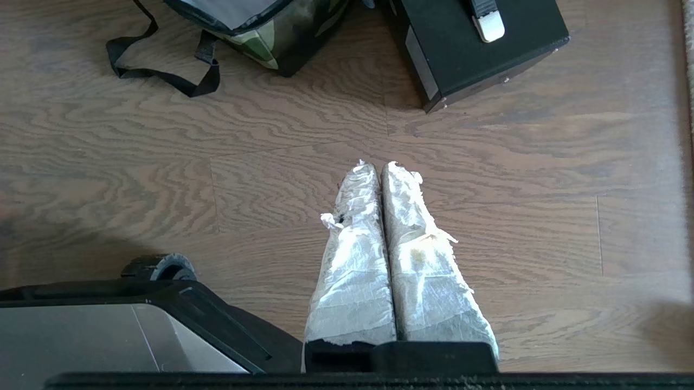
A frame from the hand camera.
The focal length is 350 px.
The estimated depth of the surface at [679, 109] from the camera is 55.0 centimeters.
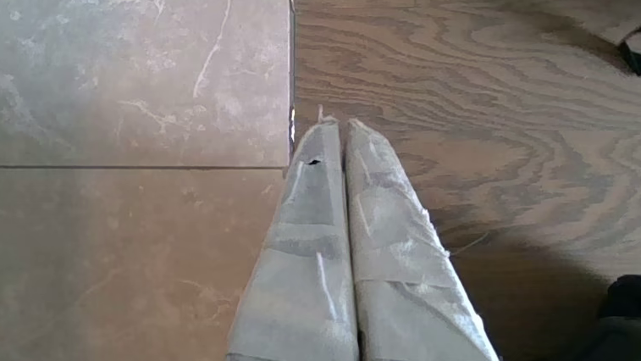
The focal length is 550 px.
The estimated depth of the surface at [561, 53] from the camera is 58.2 centimeters.
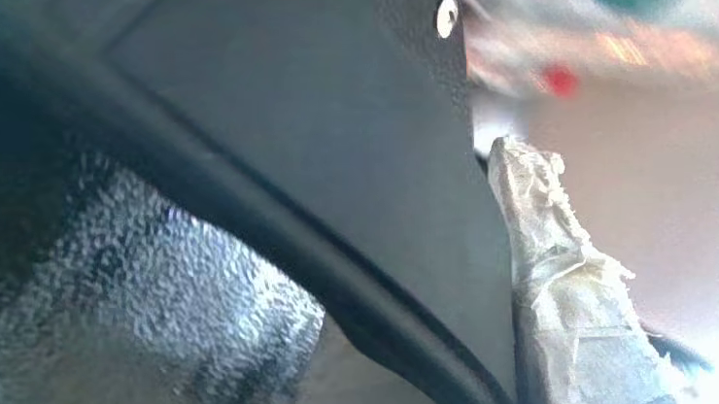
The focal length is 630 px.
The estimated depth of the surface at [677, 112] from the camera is 65.6 centimeters.
